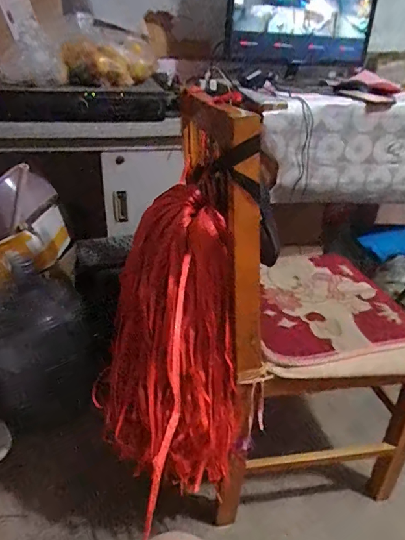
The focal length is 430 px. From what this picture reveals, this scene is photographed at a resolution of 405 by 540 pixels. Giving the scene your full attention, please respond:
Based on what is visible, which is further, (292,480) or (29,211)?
(29,211)

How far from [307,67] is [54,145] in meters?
0.847

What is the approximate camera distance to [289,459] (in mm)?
859

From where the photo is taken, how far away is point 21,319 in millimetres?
1101

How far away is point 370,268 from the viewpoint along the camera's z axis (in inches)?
68.98

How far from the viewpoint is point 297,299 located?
2.950 ft

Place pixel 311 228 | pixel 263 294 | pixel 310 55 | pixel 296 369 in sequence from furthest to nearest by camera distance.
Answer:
pixel 310 55
pixel 311 228
pixel 263 294
pixel 296 369

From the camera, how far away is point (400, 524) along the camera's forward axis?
3.104 ft

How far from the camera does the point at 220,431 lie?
2.483ft

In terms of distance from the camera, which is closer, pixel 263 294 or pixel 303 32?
pixel 263 294

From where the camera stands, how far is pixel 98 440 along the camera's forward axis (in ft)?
3.381

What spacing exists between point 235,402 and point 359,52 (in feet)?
4.169

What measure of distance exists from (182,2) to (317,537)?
1.632 metres

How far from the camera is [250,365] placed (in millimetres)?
713

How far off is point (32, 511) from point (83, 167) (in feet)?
2.997

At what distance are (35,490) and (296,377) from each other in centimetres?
65.3

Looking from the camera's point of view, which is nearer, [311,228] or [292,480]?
[292,480]

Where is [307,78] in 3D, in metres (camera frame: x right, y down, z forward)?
(0.354, -0.642, 1.450)

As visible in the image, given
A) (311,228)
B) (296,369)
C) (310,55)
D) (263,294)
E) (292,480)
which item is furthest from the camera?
(310,55)

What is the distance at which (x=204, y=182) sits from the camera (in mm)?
656

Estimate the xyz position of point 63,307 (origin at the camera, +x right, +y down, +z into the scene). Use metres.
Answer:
(-0.357, 0.096, 1.106)

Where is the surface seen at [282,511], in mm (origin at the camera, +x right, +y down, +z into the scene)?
(177, 537, 962)

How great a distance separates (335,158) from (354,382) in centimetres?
62.4
